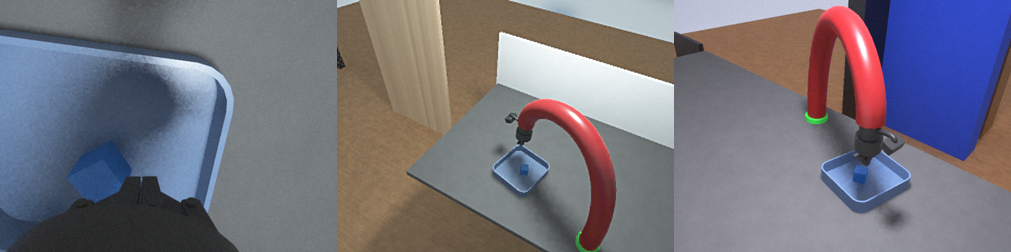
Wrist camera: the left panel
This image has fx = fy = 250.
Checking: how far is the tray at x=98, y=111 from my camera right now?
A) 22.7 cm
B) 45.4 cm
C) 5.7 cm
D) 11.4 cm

A

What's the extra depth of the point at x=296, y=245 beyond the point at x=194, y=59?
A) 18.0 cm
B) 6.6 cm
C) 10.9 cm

C

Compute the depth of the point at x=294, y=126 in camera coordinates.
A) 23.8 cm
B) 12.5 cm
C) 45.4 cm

A

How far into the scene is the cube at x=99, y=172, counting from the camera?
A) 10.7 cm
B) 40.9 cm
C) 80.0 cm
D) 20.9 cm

D

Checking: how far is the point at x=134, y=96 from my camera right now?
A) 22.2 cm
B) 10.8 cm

A

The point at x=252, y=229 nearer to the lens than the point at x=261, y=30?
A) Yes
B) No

B

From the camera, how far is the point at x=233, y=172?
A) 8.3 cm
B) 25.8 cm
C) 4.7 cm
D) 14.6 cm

B

